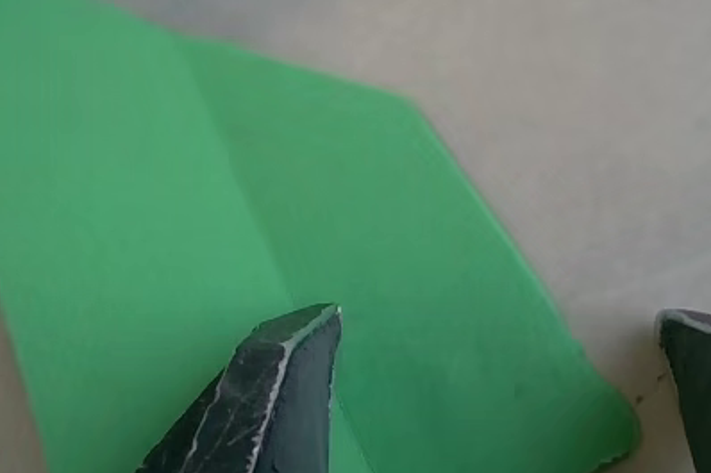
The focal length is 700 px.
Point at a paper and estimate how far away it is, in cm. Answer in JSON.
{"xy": [206, 232], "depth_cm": 12.1}
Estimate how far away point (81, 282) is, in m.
0.097
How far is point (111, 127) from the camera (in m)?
0.116
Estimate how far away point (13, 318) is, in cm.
9.4
